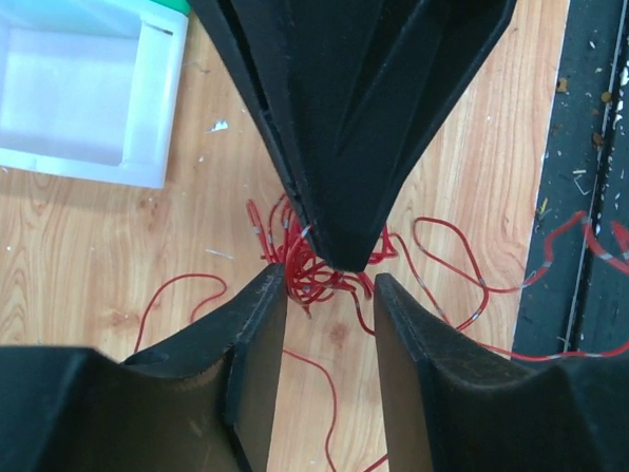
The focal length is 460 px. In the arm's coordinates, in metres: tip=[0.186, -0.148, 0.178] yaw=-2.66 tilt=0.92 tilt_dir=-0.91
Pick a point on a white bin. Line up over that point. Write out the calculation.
White bin: pixel (33, 57)
Where the gripper would land: (388, 257)
Error right in the picture: about -0.285 m
Error up in the picture: about 0.151 m
Picture right, in the arm's axes = (cos(yaw), sin(yaw)) = (cos(-2.66), sin(-2.66)) = (-0.886, -0.463)
Picture up, in the arm's axes = (-sin(yaw), cos(yaw)) = (0.463, -0.886)
Move = error right * picture right + error up * picture up = -0.285 * (-0.886, -0.463) + 0.151 * (0.463, -0.886) = (0.322, -0.002) m
New position = tip + move = (0.186, -0.148) + (0.322, -0.002) = (0.508, -0.150) m
Length of the move = sqrt(0.322^2 + (-0.002)^2) = 0.322 m
Lined up to begin with (within 0.02 m)? 0.322 >= 0.02, so no
